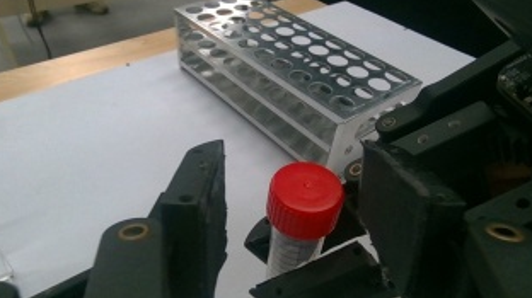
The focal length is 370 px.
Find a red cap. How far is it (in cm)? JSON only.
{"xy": [304, 203], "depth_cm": 9.9}
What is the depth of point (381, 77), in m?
0.312
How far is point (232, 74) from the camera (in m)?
0.362
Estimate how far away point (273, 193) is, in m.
0.103
